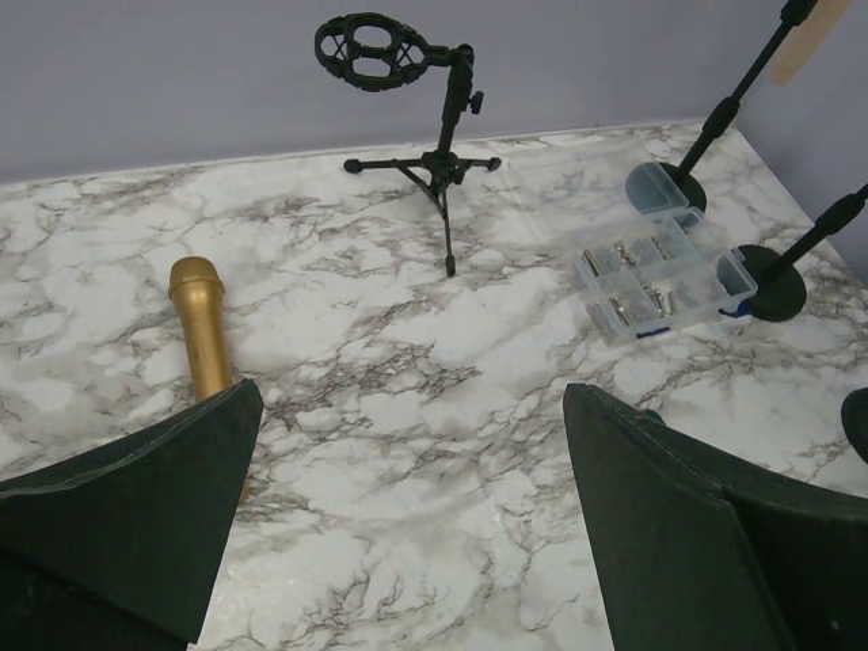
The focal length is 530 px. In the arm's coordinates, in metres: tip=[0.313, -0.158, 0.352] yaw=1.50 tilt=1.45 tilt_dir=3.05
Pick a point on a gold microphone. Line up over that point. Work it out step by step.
Gold microphone: pixel (197, 290)
Where the gripper would land: (357, 577)
Gap right in the picture: about -0.166 m
Gap up in the picture: about 0.230 m
Picture right, in the arm's axes = (cos(yaw), sin(yaw)) = (cos(1.50), sin(1.50)) = (0.071, 0.997)
Picture up, in the arm's axes = (-sin(yaw), cos(yaw)) = (-0.997, 0.071)
Move = gap right * picture right + gap up * picture up = -0.166 * (0.071, 0.997) + 0.230 * (-0.997, 0.071) = (-0.241, -0.149) m
New position = tip + move = (0.313, -0.158) + (-0.241, -0.149) = (0.072, -0.307) m
Length of the move = sqrt((-0.241)^2 + (-0.149)^2) = 0.283 m
Lined up before moving (within 0.02 m)? 0.283 >= 0.02, so no
